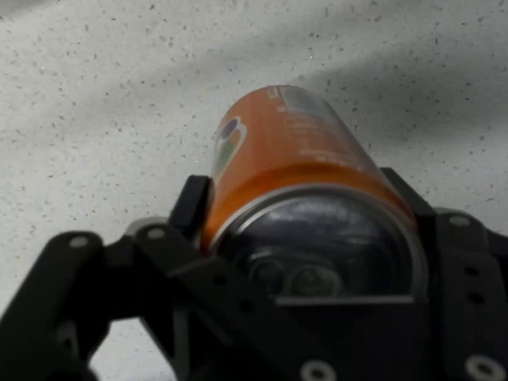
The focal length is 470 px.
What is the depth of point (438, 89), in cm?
28.4
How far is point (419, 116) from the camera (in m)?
0.291
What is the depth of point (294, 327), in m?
0.079
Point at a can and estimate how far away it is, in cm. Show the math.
Location: (309, 225)
Opposite edges: (210, 196), (395, 190)
Span in the image = √((395 - 210)² + (196 - 190)²) = 185 px
Real span ≈ 4.8 cm
Depth = focal length · real span / span in the image = 470 · 4.8 / 185 = 12.2 cm
